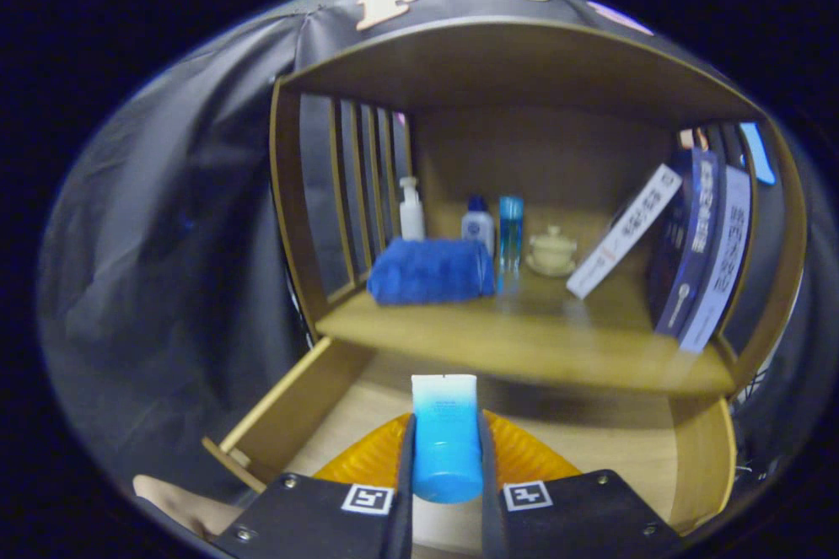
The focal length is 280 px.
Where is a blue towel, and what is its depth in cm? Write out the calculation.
Position in the image: (428, 271)
Endpoints: (371, 271), (492, 271)
Span in pixels = 492 - 371 = 121 px
Physical span ~ 15.6 cm
Depth = focal length * physical span / span in pixels = 280 * 15.6 / 121 = 36.1 cm
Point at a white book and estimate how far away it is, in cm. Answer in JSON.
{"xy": [664, 183], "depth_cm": 21.8}
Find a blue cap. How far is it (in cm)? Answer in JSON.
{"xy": [511, 204], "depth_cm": 39.5}
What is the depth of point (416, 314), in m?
0.340
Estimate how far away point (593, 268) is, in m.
0.336
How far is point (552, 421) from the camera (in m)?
0.320
